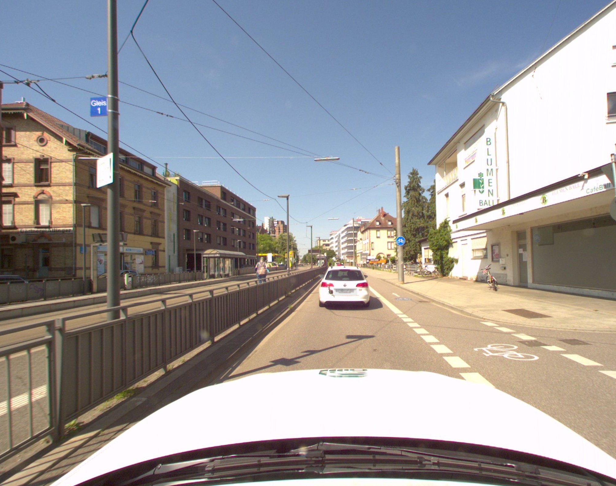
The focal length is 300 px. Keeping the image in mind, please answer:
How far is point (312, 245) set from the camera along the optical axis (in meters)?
26.9

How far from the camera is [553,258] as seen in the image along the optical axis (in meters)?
11.0

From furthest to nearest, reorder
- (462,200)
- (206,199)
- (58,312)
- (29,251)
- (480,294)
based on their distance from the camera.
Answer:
(206,199) > (29,251) > (462,200) > (58,312) > (480,294)

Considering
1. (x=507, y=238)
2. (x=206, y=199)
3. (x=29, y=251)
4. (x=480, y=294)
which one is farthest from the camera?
(x=206, y=199)

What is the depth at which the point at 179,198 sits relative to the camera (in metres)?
45.9

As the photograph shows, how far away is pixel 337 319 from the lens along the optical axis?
26.6 feet

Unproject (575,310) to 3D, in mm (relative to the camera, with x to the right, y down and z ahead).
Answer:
(7260, 1812, 7205)

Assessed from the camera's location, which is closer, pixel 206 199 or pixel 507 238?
pixel 507 238

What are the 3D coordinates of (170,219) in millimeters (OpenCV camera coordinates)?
(-18861, -3081, 43748)

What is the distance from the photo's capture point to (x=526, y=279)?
12731mm

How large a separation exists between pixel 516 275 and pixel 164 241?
4069 centimetres

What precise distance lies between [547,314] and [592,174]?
11.9 feet

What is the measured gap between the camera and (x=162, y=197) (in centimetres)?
4197

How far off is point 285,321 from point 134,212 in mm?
34489

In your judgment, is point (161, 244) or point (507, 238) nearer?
point (507, 238)

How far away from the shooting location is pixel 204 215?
2117 inches

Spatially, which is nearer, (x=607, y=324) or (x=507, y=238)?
(x=607, y=324)

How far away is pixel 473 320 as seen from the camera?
7.05m

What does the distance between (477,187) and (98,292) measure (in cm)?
2188

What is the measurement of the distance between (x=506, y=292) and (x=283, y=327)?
32.0 feet

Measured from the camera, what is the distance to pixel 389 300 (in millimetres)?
11988

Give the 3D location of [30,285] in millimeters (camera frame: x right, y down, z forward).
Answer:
(-11963, 1896, 14227)

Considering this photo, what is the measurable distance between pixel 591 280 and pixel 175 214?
1821 inches
